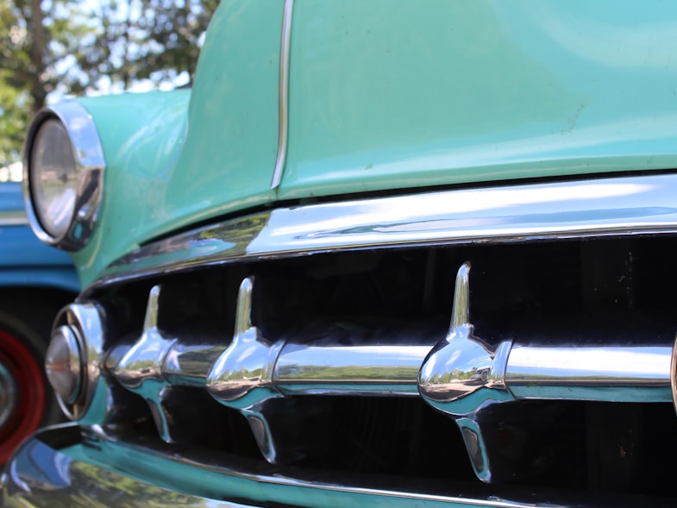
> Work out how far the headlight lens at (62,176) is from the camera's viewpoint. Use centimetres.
194.8 centimetres.
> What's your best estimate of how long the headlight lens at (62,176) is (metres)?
0.226 metres.
